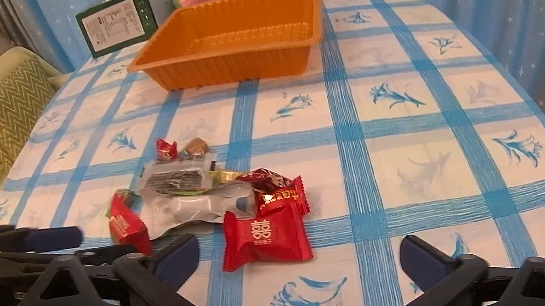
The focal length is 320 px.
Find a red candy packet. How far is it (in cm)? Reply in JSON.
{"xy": [273, 236], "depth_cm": 23.3}
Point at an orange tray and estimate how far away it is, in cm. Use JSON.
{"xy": [263, 34], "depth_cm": 51.5}
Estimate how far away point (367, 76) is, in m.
0.39
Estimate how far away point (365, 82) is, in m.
0.39
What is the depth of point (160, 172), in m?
0.30
